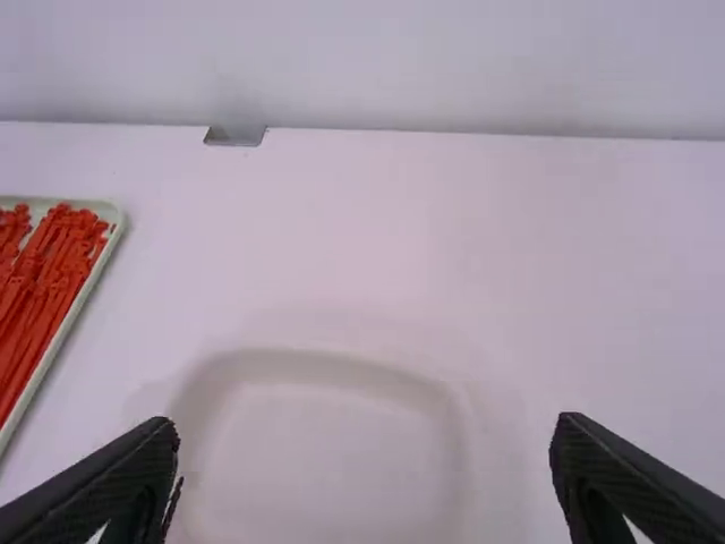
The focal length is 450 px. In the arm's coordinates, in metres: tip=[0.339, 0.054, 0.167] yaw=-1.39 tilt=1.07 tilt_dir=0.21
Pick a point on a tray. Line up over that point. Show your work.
Tray: pixel (107, 210)
Where the gripper would land: (392, 532)
Gap right in the picture ≈ -0.258 m
Gap up in the picture ≈ 0.268 m
Picture right, in the arm's axes = (cos(yaw), sin(yaw)) = (cos(-1.39), sin(-1.39)) = (0.180, -0.984)
Picture up, in the arm's axes = (-sin(yaw), cos(yaw)) = (0.984, 0.180)
Move = gap right × picture right + gap up × picture up = -0.258 × (0.180, -0.984) + 0.268 × (0.984, 0.180) = (0.217, 0.302) m
Goal = tip + move = (0.339, 0.054) + (0.217, 0.302) = (0.556, 0.356) m
Distance to move = √(0.217² + 0.302²) = 0.372 m
Already lined up (within 0.02 m)? 0.372 ≥ 0.02, so no
